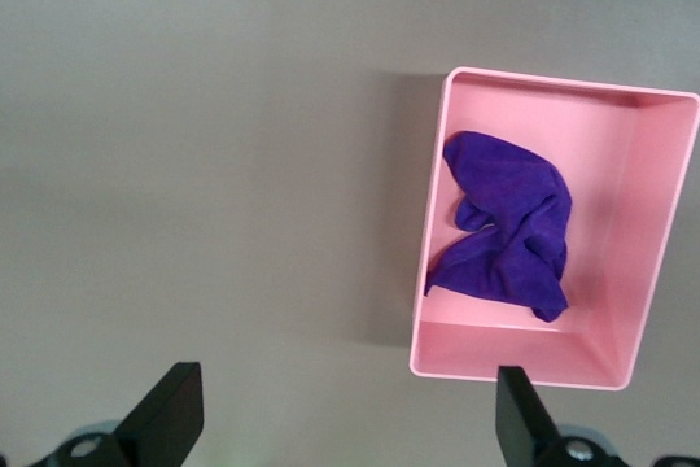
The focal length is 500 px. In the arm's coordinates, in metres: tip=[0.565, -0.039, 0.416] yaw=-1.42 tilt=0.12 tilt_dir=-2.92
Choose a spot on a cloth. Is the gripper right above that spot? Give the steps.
Cloth: at (516, 225)
Where the gripper would land: (371, 158)
Error right in the picture ≈ 0.156 m
Error up in the picture ≈ -0.067 m
Picture right, in the arm's axes = (cos(yaw), sin(yaw)) = (cos(-1.42), sin(-1.42)) = (0.150, -0.989)
Picture up, in the arm's axes = (-sin(yaw), cos(yaw)) = (0.989, 0.150)
Move = error right × picture right + error up × picture up = 0.156 × (0.150, -0.989) + (-0.067) × (0.989, 0.150) = (-0.043, -0.164) m
Goal = tip + move = (0.565, -0.039) + (-0.043, -0.164) = (0.522, -0.203) m
Length of the move = √((-0.043)² + (-0.164)²) = 0.170 m
Lined up (within 0.02 m)? 0.170 ≥ 0.02, so no
